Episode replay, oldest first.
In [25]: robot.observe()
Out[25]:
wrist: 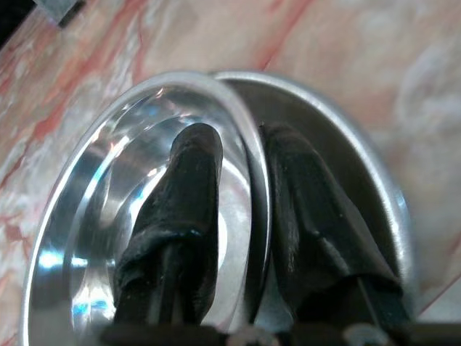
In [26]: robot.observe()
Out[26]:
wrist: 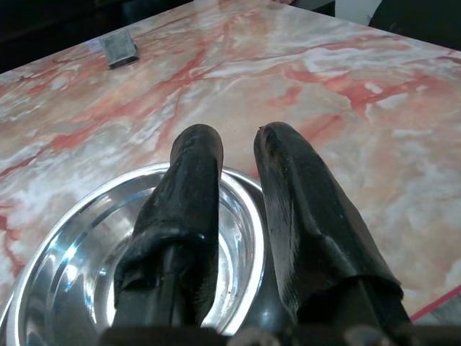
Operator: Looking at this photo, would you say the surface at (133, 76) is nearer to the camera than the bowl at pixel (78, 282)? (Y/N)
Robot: N
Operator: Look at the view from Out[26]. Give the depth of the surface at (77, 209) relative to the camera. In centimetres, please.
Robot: Estimated at 20.1 centimeters.
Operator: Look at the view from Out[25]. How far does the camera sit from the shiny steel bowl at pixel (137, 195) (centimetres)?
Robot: That's 17.4 centimeters.
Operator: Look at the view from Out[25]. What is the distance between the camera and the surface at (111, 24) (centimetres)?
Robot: It's roughly 36.9 centimeters from the lens.
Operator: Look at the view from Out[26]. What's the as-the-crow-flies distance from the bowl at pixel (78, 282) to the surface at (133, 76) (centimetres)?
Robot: roughly 40.1 centimeters
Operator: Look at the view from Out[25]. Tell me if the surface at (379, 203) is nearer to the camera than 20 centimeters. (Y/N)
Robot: Y
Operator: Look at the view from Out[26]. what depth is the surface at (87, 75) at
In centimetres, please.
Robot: Roughly 57.3 centimeters.
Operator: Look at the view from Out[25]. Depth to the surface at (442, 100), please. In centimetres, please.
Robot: The camera is 12.6 centimeters from the surface at (442, 100).
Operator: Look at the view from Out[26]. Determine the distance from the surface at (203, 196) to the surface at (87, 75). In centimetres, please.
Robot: 61.1 centimeters or so.
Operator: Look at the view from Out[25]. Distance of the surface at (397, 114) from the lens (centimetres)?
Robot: It's about 13.3 centimeters away.
